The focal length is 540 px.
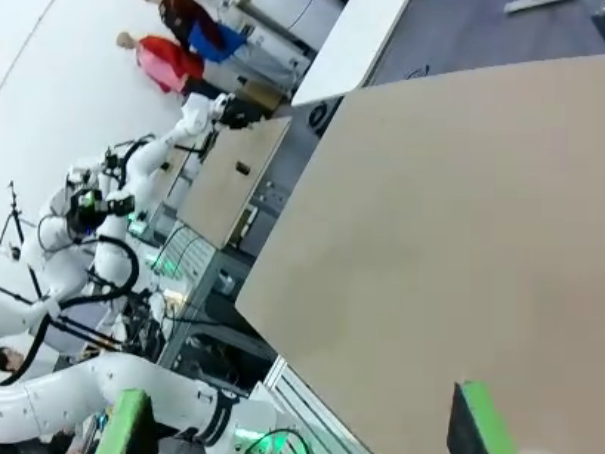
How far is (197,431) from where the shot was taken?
1.03m

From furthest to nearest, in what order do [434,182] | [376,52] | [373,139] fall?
[376,52] > [373,139] > [434,182]

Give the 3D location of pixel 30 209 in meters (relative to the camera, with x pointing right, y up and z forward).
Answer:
(-2.428, 0.179, 4.397)

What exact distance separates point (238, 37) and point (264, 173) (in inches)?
109.91

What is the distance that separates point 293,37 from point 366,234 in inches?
149.02

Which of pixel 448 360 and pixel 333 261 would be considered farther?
pixel 333 261

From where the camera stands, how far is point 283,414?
1.10 metres

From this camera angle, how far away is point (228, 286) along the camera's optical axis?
235.2 centimetres

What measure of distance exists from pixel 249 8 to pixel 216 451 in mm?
3889

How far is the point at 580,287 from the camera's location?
1.644 feet

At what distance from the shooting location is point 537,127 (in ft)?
2.18

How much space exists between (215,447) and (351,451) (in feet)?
1.11

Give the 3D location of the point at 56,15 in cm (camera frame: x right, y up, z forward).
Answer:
(-214.2, 189.3, 416.5)

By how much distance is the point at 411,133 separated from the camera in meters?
0.94

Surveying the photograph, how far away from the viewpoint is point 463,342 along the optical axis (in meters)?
0.61

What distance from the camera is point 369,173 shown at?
1.01 metres

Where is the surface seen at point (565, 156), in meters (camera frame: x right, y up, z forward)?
(0.321, 0.089, 0.600)

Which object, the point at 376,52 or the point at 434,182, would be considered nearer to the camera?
the point at 434,182

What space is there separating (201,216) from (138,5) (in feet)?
10.00

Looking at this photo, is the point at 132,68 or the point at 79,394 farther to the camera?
the point at 132,68

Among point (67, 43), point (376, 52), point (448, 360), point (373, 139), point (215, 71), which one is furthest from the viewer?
point (215, 71)

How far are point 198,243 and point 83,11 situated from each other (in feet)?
10.47

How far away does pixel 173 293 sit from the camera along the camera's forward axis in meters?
2.19
